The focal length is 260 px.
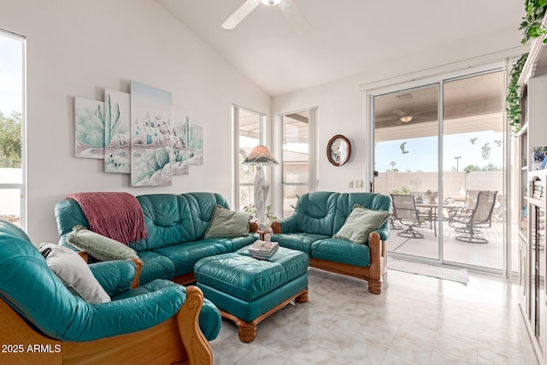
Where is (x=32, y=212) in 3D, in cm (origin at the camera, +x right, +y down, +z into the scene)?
(-220, 27, 240)

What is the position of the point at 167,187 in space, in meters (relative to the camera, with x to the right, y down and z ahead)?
(-1.40, 0.07, 3.48)

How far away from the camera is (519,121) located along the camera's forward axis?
8.17 ft

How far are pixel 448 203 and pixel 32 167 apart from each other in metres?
4.71

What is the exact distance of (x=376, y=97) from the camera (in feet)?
13.5

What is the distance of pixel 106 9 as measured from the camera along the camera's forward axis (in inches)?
114

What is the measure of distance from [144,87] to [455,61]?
3.86 m

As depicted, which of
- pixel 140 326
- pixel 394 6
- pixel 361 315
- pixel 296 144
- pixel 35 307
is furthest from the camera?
pixel 296 144

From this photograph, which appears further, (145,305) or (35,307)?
(145,305)

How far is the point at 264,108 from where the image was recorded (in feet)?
16.7

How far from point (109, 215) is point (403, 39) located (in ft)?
12.9

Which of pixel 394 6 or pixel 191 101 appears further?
pixel 191 101

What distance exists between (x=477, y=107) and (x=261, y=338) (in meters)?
3.72

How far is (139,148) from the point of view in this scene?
3.12 metres

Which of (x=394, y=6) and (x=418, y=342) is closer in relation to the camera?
(x=418, y=342)

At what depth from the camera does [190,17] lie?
11.6 ft

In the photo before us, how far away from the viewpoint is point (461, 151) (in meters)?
3.46

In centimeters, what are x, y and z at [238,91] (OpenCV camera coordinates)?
(-61, -156, 452)

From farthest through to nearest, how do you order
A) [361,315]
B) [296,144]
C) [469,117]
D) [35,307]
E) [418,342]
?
[296,144] → [469,117] → [361,315] → [418,342] → [35,307]

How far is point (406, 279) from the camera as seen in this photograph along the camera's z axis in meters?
3.04

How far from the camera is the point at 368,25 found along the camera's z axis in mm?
3186

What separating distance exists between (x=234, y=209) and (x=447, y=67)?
366cm

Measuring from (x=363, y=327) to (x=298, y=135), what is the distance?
358 cm
